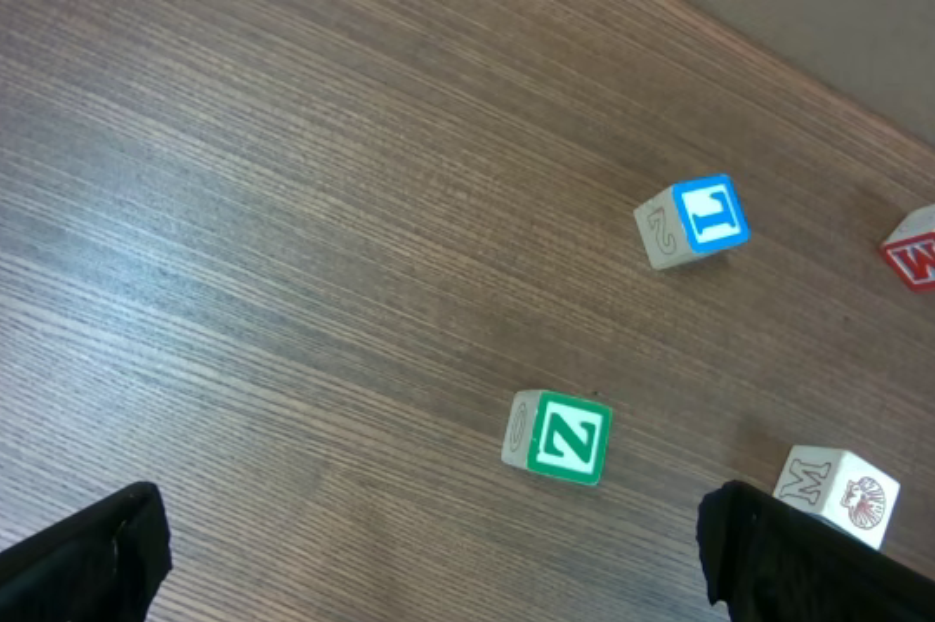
Prompt: Wider than 8 centimeters? I mean the green-faced cube at x=555, y=439. Write 1 for yes and 0 for no.
Response: 0

